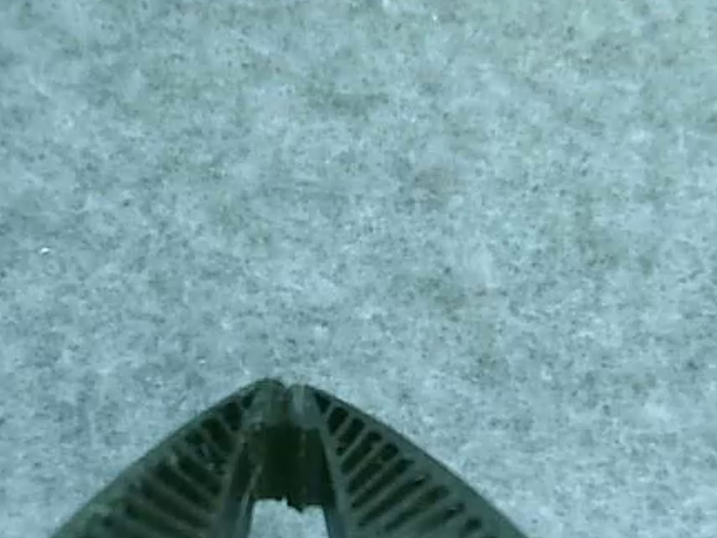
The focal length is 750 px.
range to the surface at x=679, y=362 (centimeters): 15.3
the surface at x=552, y=79 depth (centimeters): 16.6
distance from camera to the surface at x=401, y=17 (centimeters): 16.9
